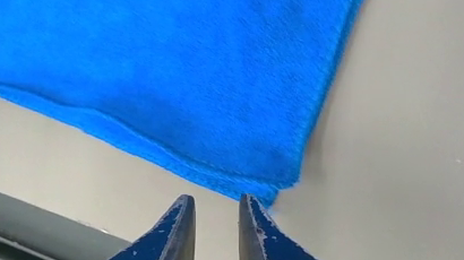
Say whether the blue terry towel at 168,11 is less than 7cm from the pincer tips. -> No.
